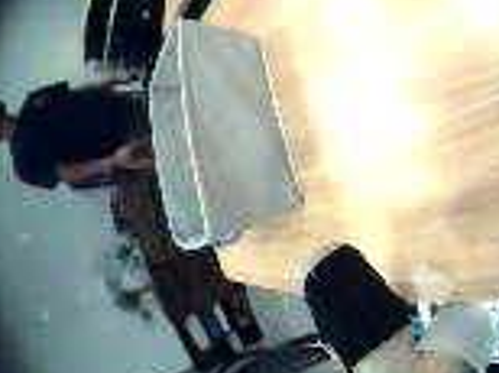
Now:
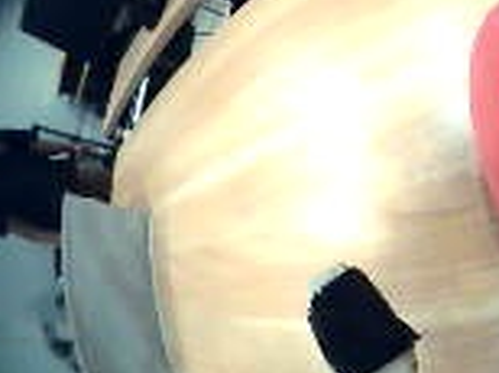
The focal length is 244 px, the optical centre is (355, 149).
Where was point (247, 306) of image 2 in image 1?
[411, 18]
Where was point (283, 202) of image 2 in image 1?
out of view
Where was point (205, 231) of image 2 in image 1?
out of view
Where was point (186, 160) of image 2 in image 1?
out of view
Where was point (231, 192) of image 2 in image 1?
out of view
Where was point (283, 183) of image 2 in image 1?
out of view
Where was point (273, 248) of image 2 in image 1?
out of view
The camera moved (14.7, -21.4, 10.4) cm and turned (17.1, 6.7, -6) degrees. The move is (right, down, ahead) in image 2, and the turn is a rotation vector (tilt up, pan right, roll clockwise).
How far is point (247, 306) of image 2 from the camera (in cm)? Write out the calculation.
Match in image 1: (411, 18)
Lens distortion: too large to triangulate
Depth ≈ 19.7 cm
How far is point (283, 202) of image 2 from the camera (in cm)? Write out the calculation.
Match in image 1: out of view, so can't triangulate
Depth ≈ 20.3 cm
